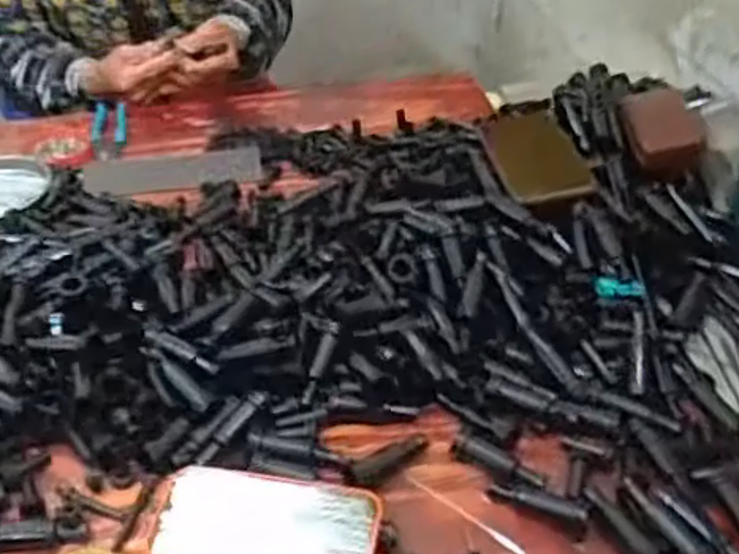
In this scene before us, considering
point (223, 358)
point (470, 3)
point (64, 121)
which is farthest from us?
point (470, 3)

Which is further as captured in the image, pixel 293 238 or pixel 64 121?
pixel 64 121

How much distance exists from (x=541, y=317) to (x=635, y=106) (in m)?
0.313

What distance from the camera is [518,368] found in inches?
27.55

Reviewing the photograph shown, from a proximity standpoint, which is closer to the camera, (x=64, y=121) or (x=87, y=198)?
(x=87, y=198)

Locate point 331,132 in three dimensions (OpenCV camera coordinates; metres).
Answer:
(-0.045, -0.170, 1.025)

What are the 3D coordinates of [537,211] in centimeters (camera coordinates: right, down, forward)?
(15.7, -6.3, 84.5)

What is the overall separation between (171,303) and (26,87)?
70.7 centimetres

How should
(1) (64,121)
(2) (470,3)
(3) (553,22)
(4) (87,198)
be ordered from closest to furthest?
(4) (87,198) < (1) (64,121) < (3) (553,22) < (2) (470,3)

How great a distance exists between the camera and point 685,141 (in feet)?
2.796

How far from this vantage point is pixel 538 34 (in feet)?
5.313

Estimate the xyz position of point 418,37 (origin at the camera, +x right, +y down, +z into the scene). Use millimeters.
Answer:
(111, -550, 2012)

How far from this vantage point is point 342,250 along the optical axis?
801 mm

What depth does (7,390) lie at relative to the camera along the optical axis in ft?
2.122

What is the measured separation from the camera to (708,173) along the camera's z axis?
2.865 ft

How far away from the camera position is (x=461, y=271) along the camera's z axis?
2.468 feet

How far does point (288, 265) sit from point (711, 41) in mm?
579

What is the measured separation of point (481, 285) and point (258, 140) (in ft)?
1.268

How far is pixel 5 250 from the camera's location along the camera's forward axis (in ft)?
2.735

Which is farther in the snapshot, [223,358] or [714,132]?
[714,132]

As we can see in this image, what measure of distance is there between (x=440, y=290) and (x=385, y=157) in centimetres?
27.3

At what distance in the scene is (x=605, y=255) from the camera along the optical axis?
0.763 meters

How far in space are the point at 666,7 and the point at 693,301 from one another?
53.1cm
